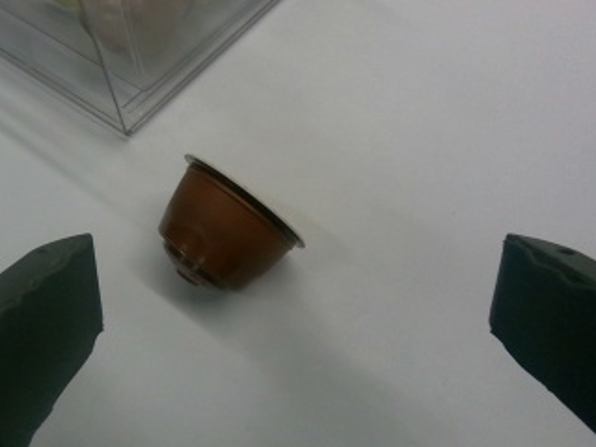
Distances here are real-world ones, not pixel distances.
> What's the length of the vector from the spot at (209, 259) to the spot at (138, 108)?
roughly 103 millimetres
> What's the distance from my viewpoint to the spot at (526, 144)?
roughly 214 millimetres
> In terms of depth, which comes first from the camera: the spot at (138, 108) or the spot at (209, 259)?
the spot at (209, 259)
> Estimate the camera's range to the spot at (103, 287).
roughly 151 millimetres
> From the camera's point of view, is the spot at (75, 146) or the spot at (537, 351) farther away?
the spot at (75, 146)
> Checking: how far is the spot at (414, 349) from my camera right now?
roughly 159 millimetres
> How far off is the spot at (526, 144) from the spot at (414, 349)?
roughly 125 millimetres
